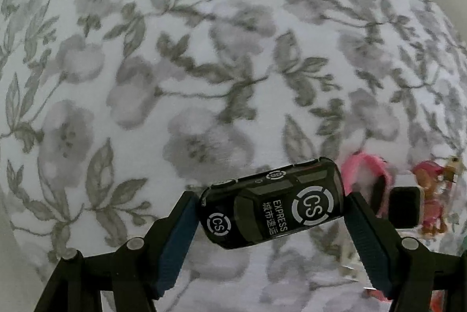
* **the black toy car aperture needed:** 0.030 metres
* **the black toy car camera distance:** 0.099 metres
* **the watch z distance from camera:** 0.174 metres
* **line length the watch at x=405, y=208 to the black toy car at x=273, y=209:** 0.138 metres
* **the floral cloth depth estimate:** 0.196 metres
